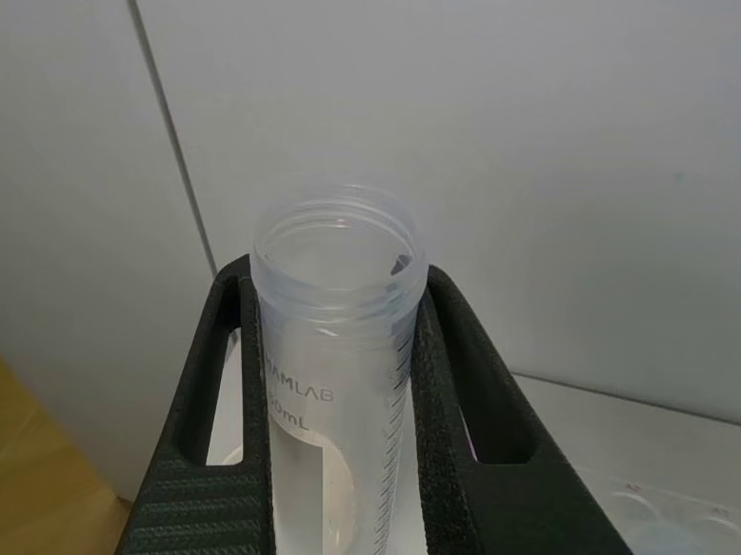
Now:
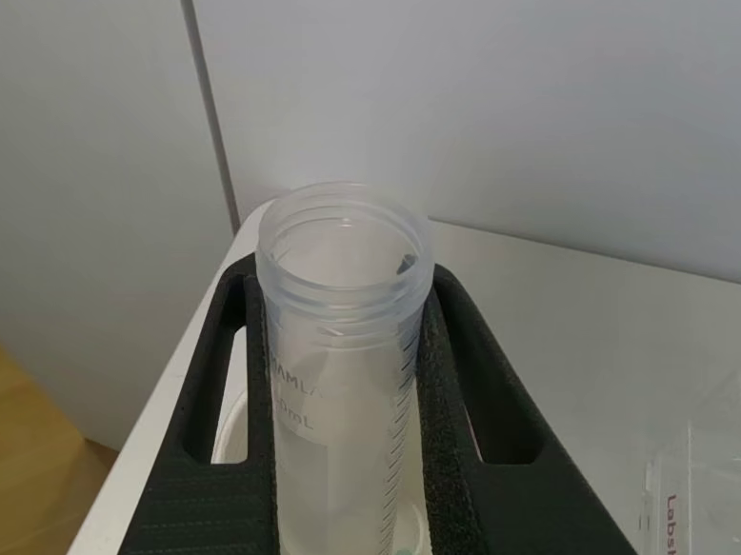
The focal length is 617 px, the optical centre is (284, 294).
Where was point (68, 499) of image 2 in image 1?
[102, 551]
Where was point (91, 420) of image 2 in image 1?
[118, 476]
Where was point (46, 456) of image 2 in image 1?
[83, 512]
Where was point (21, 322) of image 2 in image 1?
[69, 398]
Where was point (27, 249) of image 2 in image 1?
[79, 346]
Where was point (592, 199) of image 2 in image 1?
hidden
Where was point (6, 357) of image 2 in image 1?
[49, 422]
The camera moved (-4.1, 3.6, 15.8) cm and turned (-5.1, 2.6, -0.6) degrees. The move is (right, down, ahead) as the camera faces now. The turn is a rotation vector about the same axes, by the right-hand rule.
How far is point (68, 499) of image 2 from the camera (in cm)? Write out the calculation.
Match in image 1: (102, 551)
Lens distortion: small
Without the rotation = (102, 551) rotated by (5.1, -2.6, 0.6) degrees = (75, 490)
Disparity in y = 490 − 499 = -9 px, too small to triangulate
Depth by eye ≈ 109.3 cm
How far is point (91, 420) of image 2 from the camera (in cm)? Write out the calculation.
Match in image 1: (118, 476)
Lens distortion: small
Without the rotation = (118, 476) rotated by (5.1, -2.6, 0.6) degrees = (90, 418)
Disparity in y = 418 − 420 = -2 px, too small to triangulate
Depth by eye ≈ 100.3 cm
